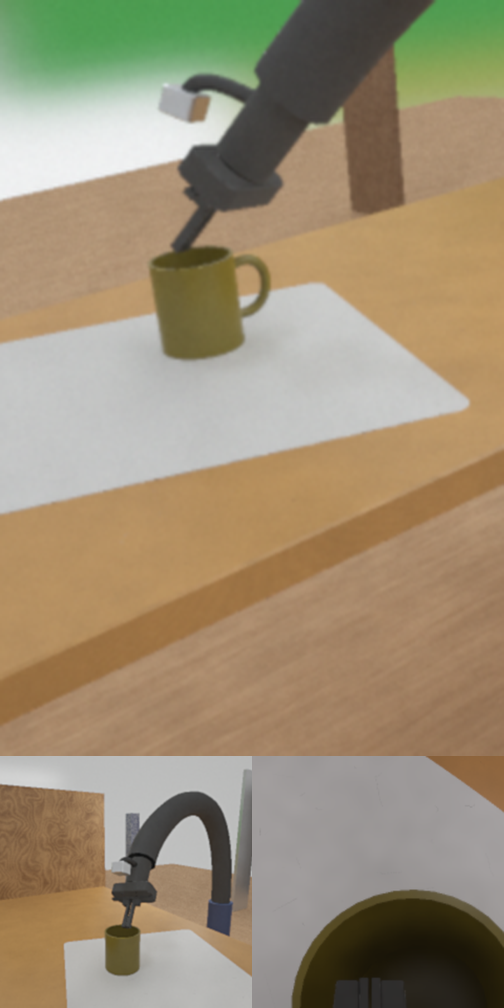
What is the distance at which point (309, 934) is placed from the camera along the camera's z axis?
21.1 cm

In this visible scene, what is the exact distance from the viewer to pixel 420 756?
0.245m

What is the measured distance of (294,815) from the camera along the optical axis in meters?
0.242

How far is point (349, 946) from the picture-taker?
0.147 meters

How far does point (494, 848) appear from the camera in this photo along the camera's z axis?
0.698 feet
